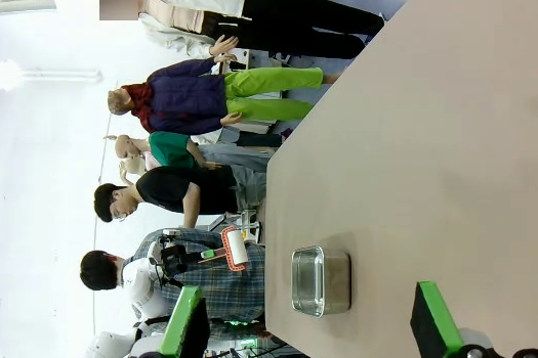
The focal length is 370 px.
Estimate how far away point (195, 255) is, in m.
1.11
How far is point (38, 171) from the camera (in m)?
4.13
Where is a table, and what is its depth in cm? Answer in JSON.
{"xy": [478, 151], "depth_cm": 37.4}
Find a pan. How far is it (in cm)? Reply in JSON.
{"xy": [321, 280], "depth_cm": 62.6}
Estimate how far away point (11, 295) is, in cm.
372.7
